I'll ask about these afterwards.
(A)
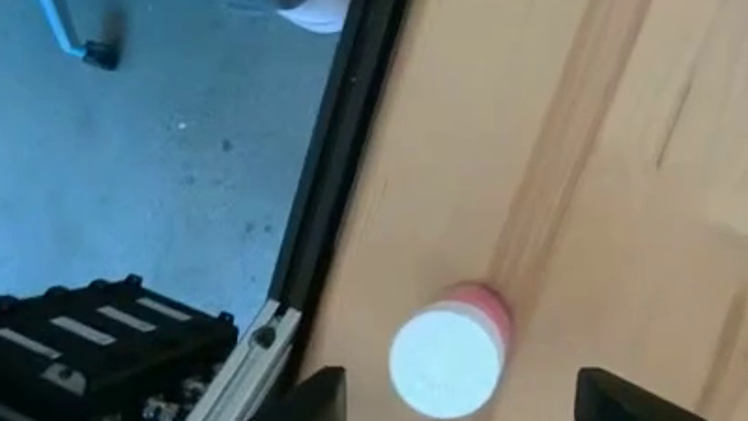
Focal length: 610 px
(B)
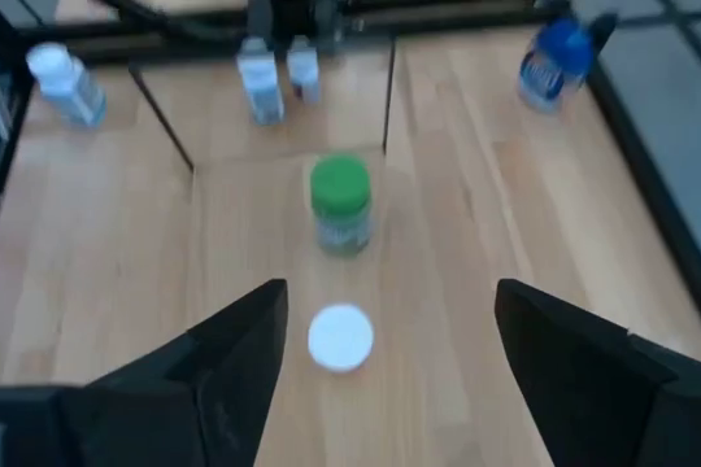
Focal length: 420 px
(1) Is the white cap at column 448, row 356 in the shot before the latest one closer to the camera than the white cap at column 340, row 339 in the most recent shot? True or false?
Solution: true
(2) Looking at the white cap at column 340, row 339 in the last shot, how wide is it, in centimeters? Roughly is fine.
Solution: 5 cm
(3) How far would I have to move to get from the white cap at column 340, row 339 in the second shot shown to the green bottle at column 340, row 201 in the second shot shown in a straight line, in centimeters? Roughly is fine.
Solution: 10 cm
